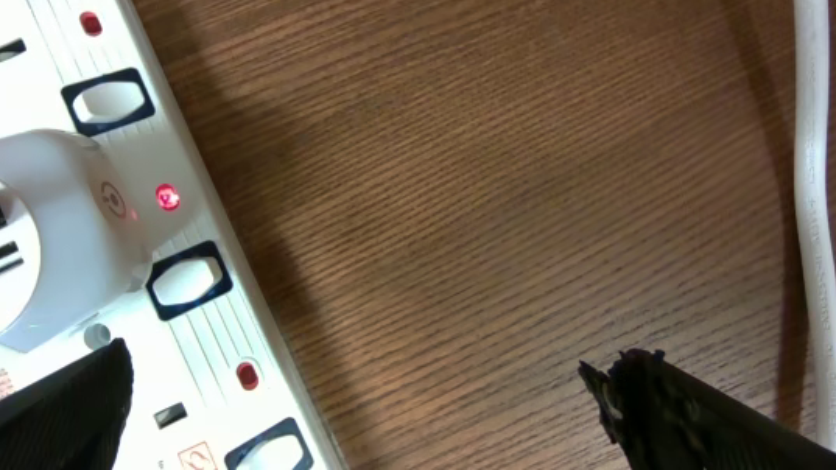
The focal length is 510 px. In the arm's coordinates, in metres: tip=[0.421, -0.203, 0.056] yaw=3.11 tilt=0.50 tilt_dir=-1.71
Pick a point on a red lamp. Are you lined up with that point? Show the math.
Red lamp: at (168, 196)
Spot straight below the gripper: (363, 312)
Error right in the picture ~ -0.055 m
Error up in the picture ~ 0.035 m
Picture right, in the arm's axes = (cos(yaw), sin(yaw)) = (cos(3.11), sin(3.11)) = (-1.000, 0.032)
Picture up, in the arm's axes = (-sin(yaw), cos(yaw)) = (-0.032, -1.000)
Move = error right * picture right + error up * picture up = -0.055 * (-1.000, 0.032) + 0.035 * (-0.032, -1.000) = (0.054, -0.037) m
Target = tip + move = (0.421, -0.203) + (0.054, -0.037) = (0.475, -0.240) m
Distance to move = sqrt(0.054**2 + (-0.037)**2) = 0.065 m
Lined up (within 0.02 m)? 0.065 >= 0.02, so no
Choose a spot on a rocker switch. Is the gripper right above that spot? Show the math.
Rocker switch: at (187, 280)
Spot straight below the gripper: (363, 312)
Error right in the picture ~ -0.049 m
Error up in the picture ~ 0.012 m
Picture right, in the arm's axes = (cos(yaw), sin(yaw)) = (cos(3.11), sin(3.11)) = (-1.000, 0.032)
Picture up, in the arm's axes = (-sin(yaw), cos(yaw)) = (-0.032, -1.000)
Move = error right * picture right + error up * picture up = -0.049 * (-1.000, 0.032) + 0.012 * (-0.032, -1.000) = (0.049, -0.014) m
Target = tip + move = (0.421, -0.203) + (0.049, -0.014) = (0.470, -0.217) m
Distance to move = sqrt(0.049**2 + (-0.014)**2) = 0.051 m
Lined up (within 0.02 m)? 0.051 >= 0.02, so no
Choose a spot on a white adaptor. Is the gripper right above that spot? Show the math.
White adaptor: at (8, 221)
Spot straight below the gripper: (363, 312)
Error right in the picture ~ -0.075 m
Error up in the picture ~ 0.028 m
Picture right, in the arm's axes = (cos(yaw), sin(yaw)) = (cos(3.11), sin(3.11)) = (-1.000, 0.032)
Picture up, in the arm's axes = (-sin(yaw), cos(yaw)) = (-0.032, -1.000)
Move = error right * picture right + error up * picture up = -0.075 * (-1.000, 0.032) + 0.028 * (-0.032, -1.000) = (0.074, -0.030) m
Target = tip + move = (0.421, -0.203) + (0.074, -0.030) = (0.495, -0.233) m
Distance to move = sqrt(0.074**2 + (-0.030)**2) = 0.080 m
Lined up (within 0.02 m)? 0.080 >= 0.02, so no
